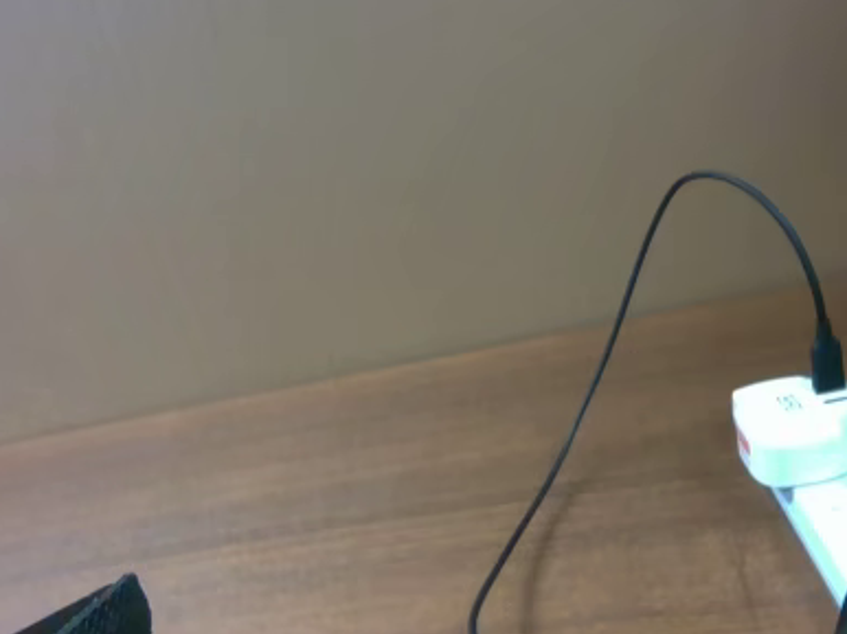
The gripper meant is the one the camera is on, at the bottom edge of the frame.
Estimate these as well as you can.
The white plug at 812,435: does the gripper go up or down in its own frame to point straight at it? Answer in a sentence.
In the gripper's own frame, pointing straight at the white plug at 812,435 requires the gripper to move down.
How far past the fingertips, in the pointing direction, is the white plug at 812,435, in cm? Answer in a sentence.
The axial distance from the jaws to the white plug at 812,435 is 21.6cm.
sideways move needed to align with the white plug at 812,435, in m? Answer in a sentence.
The lateral offset of the white plug at 812,435 from the gripper fingertips is 0.148m right.
